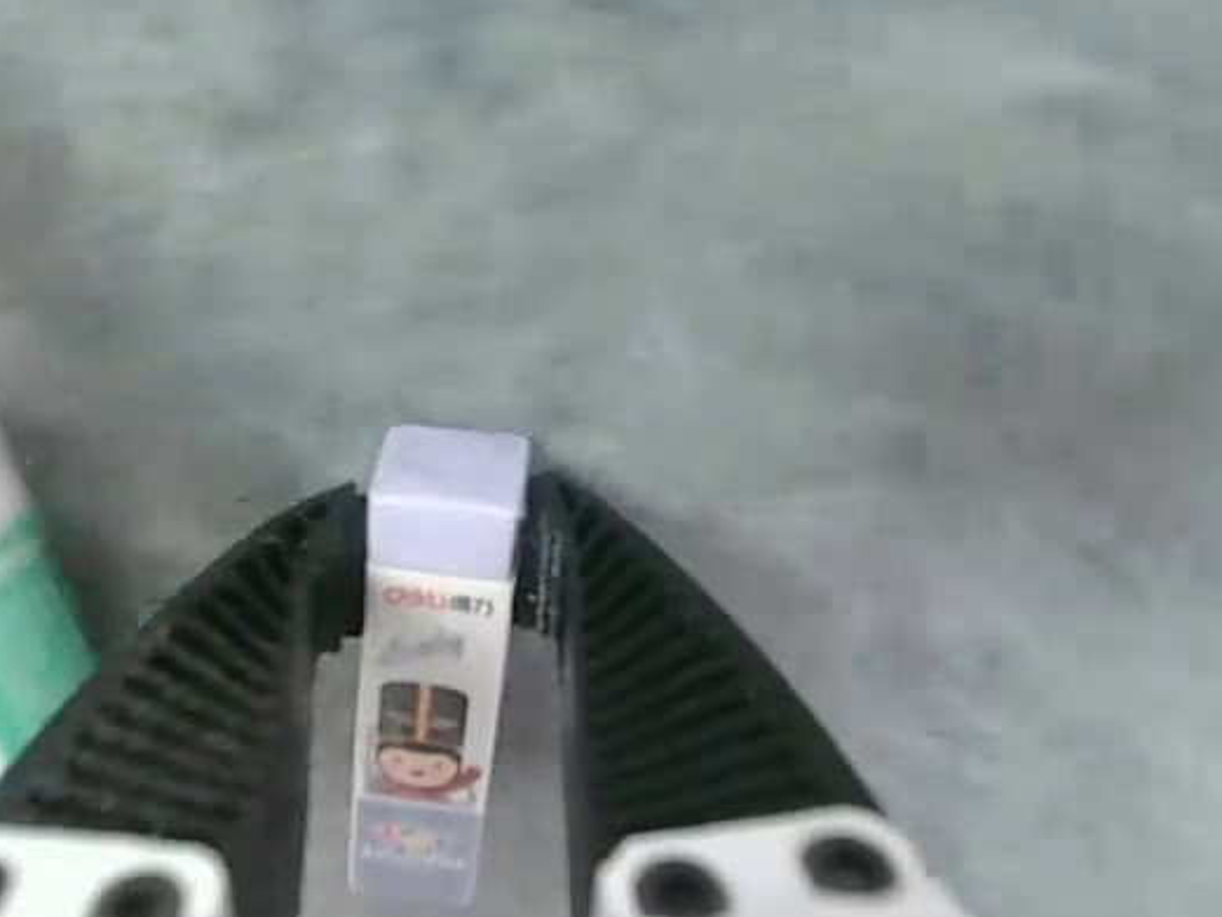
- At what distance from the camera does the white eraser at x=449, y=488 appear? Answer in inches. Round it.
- About 4 inches.
